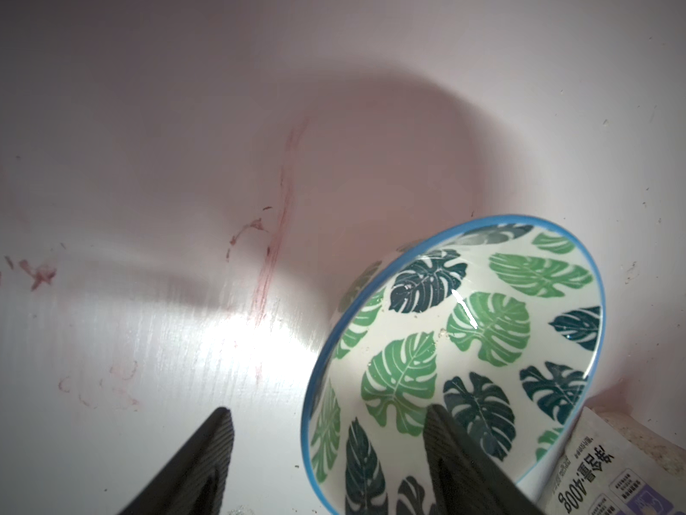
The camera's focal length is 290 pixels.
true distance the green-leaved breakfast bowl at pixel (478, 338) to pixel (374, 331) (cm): 5.5
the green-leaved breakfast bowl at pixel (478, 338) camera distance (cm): 15.2
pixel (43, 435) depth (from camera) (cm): 11.3
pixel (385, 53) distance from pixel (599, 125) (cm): 12.6
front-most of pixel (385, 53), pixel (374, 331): pixel (385, 53)
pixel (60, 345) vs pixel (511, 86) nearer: pixel (60, 345)
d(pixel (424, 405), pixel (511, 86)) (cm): 15.0
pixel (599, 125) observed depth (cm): 15.8
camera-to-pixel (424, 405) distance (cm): 15.3
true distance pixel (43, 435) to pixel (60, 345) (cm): 4.0
